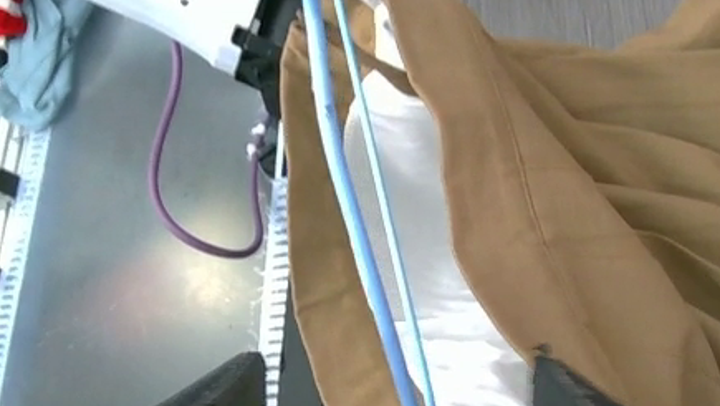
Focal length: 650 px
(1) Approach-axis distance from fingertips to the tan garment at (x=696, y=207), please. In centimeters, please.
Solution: 20.1
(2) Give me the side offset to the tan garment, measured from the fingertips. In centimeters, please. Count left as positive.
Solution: -17.0
